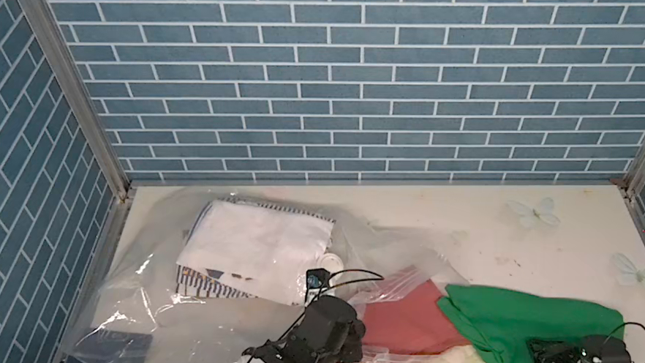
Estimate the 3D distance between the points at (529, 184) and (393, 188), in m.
0.33
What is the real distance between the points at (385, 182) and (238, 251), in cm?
42.3
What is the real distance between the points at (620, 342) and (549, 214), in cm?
48.6
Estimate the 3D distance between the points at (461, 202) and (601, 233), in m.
0.30
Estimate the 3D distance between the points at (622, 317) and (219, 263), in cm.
73.4
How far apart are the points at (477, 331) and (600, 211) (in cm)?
47.2
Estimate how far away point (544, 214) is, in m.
1.19
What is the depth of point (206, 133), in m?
1.16
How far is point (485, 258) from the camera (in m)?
1.10
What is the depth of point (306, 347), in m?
0.69
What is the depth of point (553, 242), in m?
1.14
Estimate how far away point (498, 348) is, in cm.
93.6
